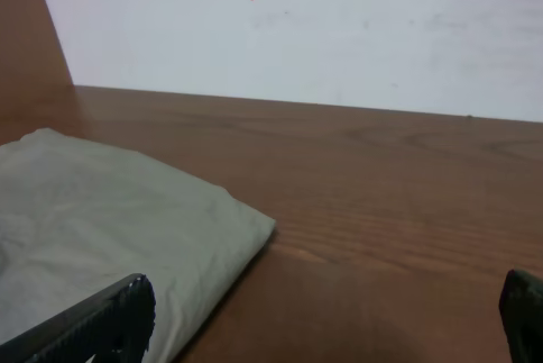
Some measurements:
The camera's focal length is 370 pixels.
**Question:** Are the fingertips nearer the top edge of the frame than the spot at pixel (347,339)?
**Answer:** Yes.

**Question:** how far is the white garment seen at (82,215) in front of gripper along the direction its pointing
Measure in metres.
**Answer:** 0.155m.

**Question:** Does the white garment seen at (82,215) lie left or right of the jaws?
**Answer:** Left.

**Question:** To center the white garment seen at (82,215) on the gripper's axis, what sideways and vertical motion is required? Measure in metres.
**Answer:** Left 0.179m; down 0.084m.

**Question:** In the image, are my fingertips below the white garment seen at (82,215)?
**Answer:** Yes.

